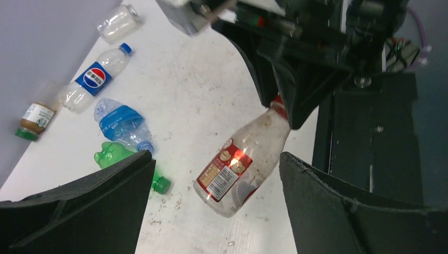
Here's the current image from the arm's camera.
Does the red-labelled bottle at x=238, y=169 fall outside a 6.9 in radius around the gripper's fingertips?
no
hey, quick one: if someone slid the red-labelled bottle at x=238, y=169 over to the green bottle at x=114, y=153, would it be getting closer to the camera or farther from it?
farther
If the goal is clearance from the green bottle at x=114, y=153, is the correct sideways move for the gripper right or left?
right
